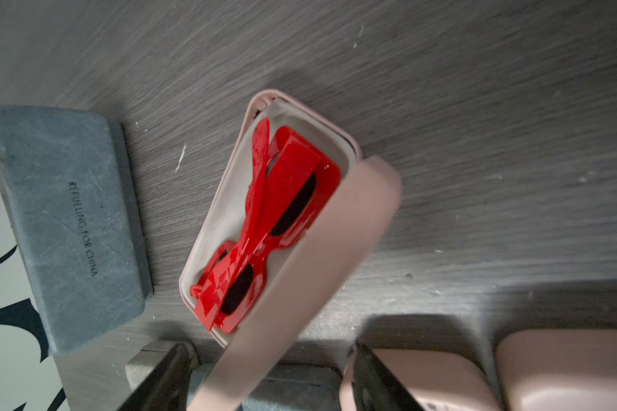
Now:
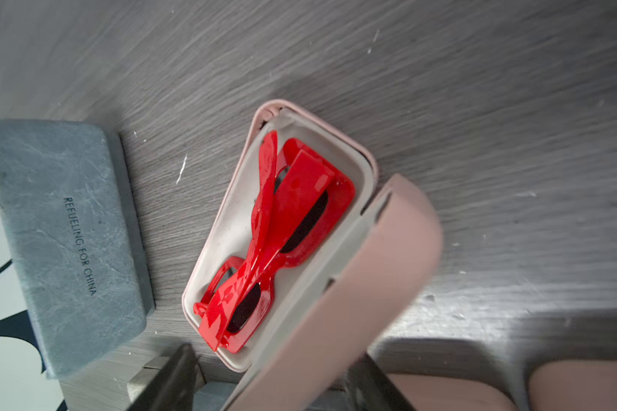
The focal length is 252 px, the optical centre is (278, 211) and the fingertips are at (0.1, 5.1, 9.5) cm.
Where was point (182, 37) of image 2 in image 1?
[183, 32]
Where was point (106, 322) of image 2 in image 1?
[106, 302]
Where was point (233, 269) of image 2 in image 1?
[228, 252]
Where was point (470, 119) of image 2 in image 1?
[444, 108]
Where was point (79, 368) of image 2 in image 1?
[80, 344]
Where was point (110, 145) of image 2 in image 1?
[113, 134]
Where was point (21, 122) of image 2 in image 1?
[30, 108]
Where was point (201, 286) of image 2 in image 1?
[197, 269]
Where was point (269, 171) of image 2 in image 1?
[262, 156]
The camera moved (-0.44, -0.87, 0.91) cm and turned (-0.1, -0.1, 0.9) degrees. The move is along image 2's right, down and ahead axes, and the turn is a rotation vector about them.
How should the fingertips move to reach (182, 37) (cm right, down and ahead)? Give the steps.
In image 1: (183, 32)
Lens distortion: small
With the camera's turn undone = (183, 32) rotated by (0.1, 0.1, -0.9) degrees = (181, 33)
Disparity in y = 33 - 37 = -4 px, too small to triangulate
Estimated depth: about 15.9 cm
Right of the camera: about -6.0 cm
Down from the camera: about -10.3 cm
From the fingertips = (right, down, depth) - fingertips = (-6.0, -10.3, 15.9) - (0.1, 5.1, 9.5) = (-6.1, -15.4, 6.4) cm
Between the fingers? no
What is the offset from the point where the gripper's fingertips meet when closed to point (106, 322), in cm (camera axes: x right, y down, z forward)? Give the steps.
In image 1: (106, 302)
Lens distortion: small, but non-square pixels can throw off triangulation
Estimated depth: about 18.4 cm
Right of the camera: about -12.6 cm
Down from the camera: about 7.6 cm
From the fingertips = (right, down, depth) - fingertips = (-12.6, 7.6, 18.4) - (0.1, 5.1, 9.5) = (-12.7, 2.5, 8.9) cm
Between the fingers? no
